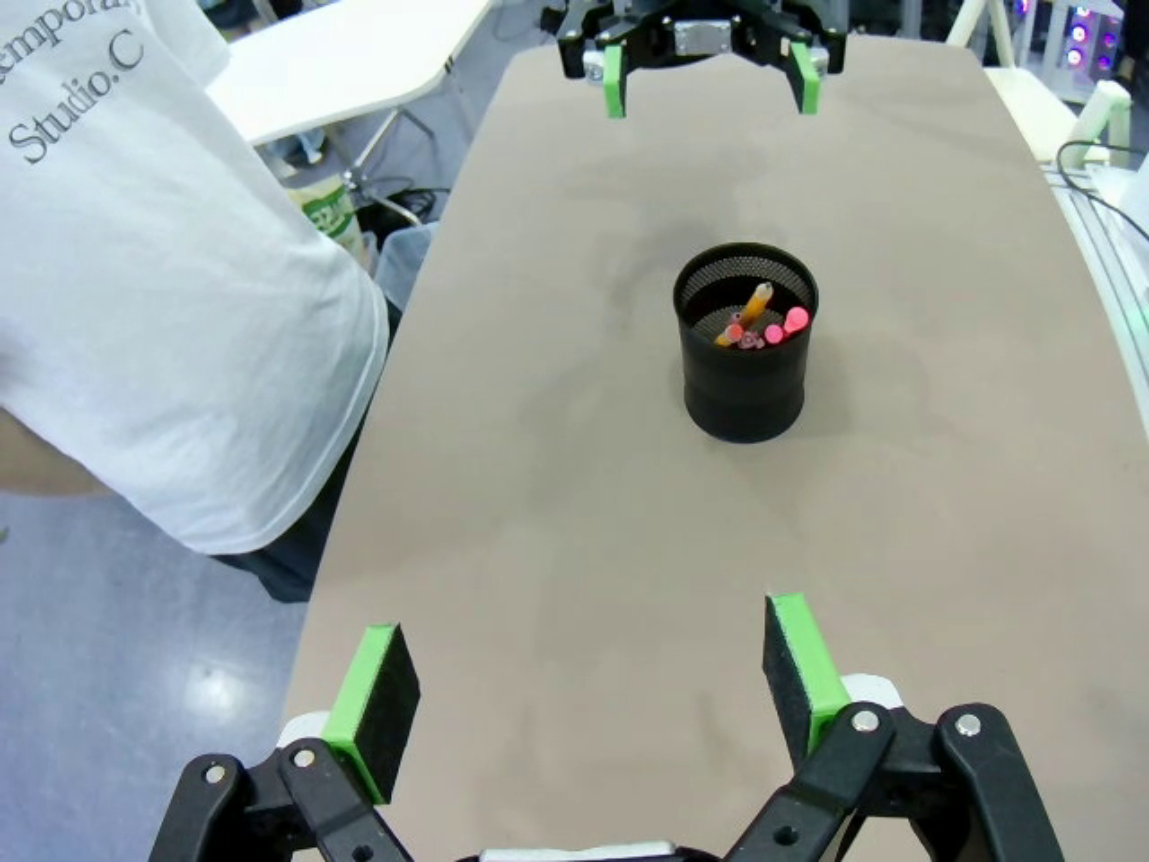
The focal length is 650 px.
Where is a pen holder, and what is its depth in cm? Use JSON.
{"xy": [744, 394], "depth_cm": 37.1}
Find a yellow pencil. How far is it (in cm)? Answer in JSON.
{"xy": [763, 291], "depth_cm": 36.4}
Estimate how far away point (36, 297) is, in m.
0.330
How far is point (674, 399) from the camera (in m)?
0.445
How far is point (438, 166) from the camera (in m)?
2.279
